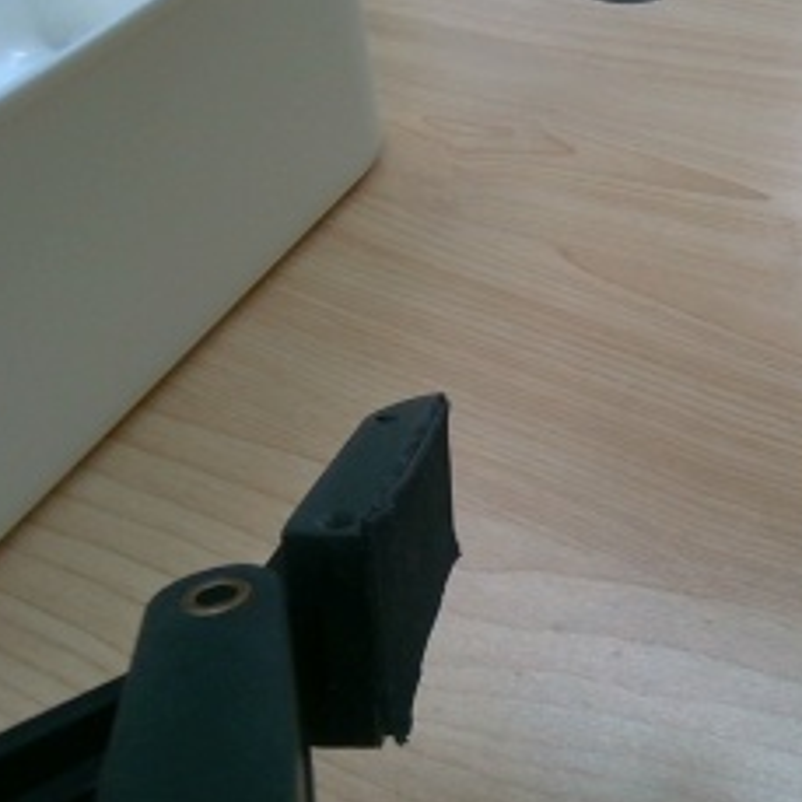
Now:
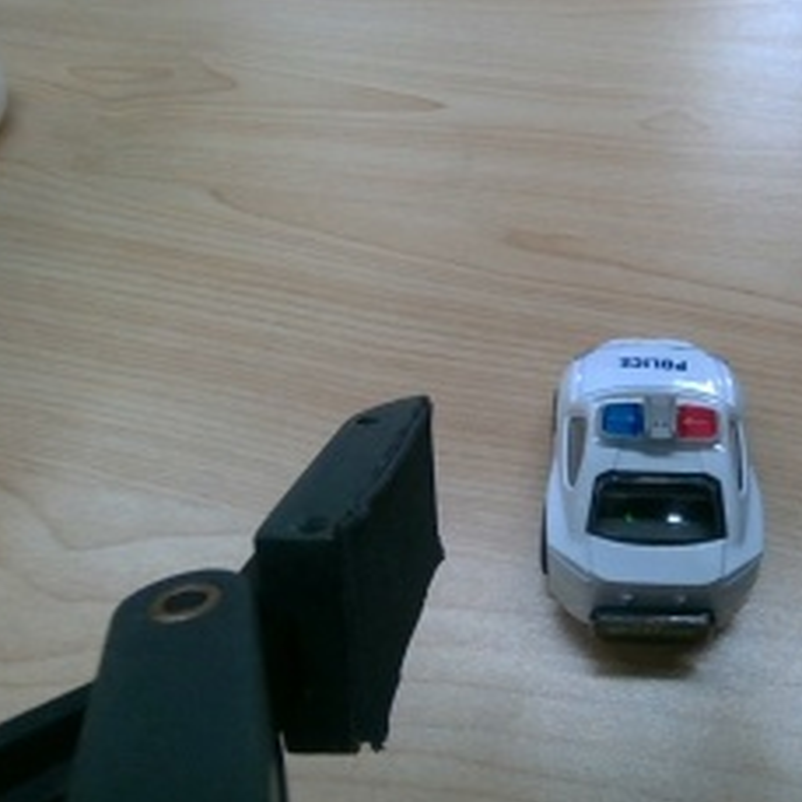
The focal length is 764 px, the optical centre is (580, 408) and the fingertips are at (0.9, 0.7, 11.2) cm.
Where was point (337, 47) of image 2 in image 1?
[663, 127]
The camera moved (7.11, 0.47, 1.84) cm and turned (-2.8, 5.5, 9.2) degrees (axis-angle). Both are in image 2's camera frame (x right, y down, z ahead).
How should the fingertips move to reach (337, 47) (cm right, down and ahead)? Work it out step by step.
Match in image 1: (663, 127)
Lens distortion: small
Without the rotation = (663, 127) rotated by (2.8, -5.5, -9.2) degrees = (541, 81)
Disparity in x = 541 - 337 = 204 px
Pixels from centre = 541 - 580 = -39 px
Depth = (focal length * move right - pixels from centre * move ahead) / disparity = (764 * 7.11 - (-39) * 1.84) / 204 = (5432.04 - (-71.76)) / 204 = 5503.8 / 204 = 27.0 cm
Right of the camera = (x - centre x) * depth / focal length = (337 - 580) * 27.0 / 764 = -8.6 cm
Down from the camera = (y - centre y) * depth / focal length = (47 - 408) * 27.0 / 764 = -12.8 cm
From the fingertips = (right, down, depth) - fingertips = (-8.6, -12.8, 27.0) - (0.9, 0.7, 11.2) = (-9.5, -13.5, 15.8) cm
Would closing now pinch that exact spot? no
